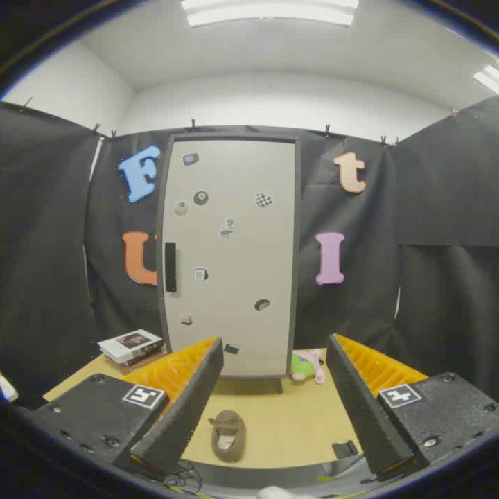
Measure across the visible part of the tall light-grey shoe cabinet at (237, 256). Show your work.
True size ≈ 36.6 cm
Edges: (161, 254), (293, 259)
Size in the image = √((293 − 161)² + (259 − 254)²) = 132 px
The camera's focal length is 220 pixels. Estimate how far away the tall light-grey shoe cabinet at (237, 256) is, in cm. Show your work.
Distance = focal length × true size / size in the image = 220 × 36.6 / 132 = 61.0 cm
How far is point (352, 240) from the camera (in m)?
1.140
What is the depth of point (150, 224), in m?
1.044
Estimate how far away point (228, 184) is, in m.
0.582
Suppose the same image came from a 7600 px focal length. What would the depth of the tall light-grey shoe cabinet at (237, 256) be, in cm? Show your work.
Distance = focal length × true size / size in the image = 7600 × 36.6 / 132 = 2107.3 cm
